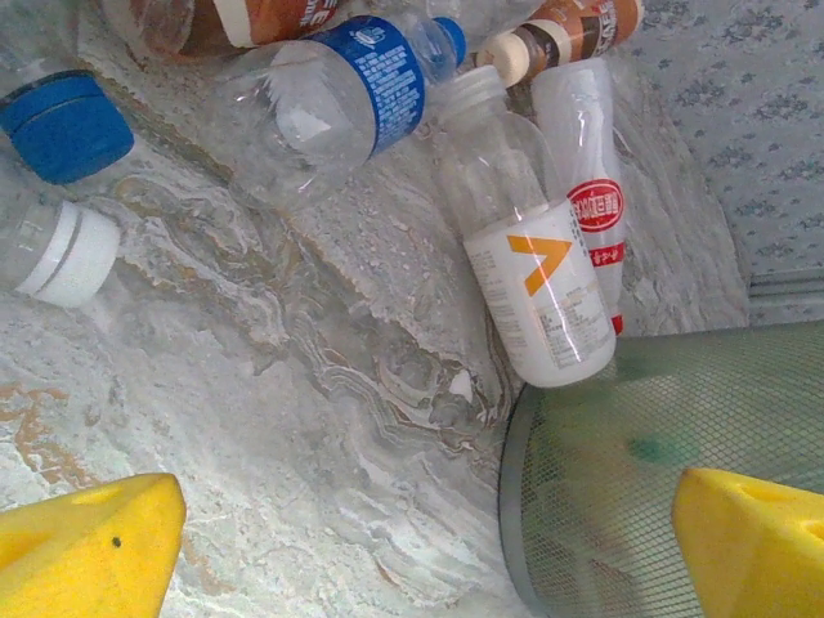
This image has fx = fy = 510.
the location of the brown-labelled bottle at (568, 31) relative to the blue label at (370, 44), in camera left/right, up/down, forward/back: 12 cm to the right, 8 cm up and 14 cm forward
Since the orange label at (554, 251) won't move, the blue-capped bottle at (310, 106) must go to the right in the image to meet it.
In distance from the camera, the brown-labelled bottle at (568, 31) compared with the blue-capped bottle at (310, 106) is farther.
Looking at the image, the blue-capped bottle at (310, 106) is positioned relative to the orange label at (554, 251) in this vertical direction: up.
